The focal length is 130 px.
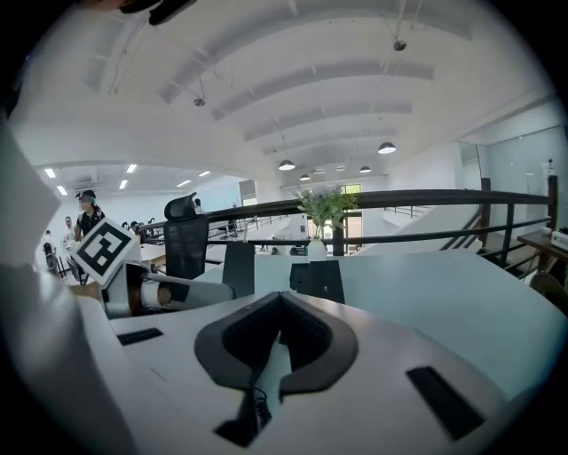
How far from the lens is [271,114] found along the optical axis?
3220 millimetres

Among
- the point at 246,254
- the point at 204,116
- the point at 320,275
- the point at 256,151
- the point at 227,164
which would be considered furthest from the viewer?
the point at 256,151

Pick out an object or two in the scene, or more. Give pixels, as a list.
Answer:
- handset (163, 294)

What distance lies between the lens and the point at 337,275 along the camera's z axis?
0.272 metres

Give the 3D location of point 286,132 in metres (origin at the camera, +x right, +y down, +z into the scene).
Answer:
(0.084, -3.231, 4.108)

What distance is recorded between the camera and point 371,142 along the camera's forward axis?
13.464 ft

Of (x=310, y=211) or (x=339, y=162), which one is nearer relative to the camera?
(x=310, y=211)

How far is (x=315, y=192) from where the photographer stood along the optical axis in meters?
0.419

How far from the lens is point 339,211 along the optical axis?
1.407 feet

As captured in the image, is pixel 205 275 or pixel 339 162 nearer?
pixel 205 275

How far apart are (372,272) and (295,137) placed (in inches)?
205.15

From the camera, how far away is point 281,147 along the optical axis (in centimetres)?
498.2

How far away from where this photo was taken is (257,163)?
5.347 m

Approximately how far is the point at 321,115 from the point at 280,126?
4.483 ft

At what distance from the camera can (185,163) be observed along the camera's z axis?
10.074 ft

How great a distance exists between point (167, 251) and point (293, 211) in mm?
948

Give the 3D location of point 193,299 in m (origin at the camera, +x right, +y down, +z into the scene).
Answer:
(-0.093, 0.077, 0.113)

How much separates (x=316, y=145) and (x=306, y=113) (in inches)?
62.61
